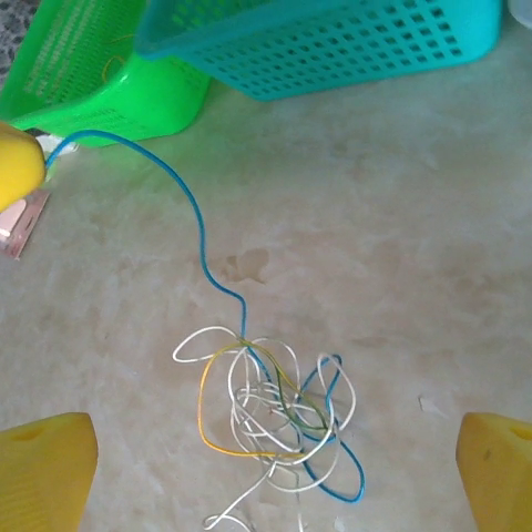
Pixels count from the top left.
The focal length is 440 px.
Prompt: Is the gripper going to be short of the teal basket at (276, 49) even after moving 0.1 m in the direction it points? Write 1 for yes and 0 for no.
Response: 1

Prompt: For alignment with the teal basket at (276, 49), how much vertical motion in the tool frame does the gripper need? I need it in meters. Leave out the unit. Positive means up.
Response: 0.079

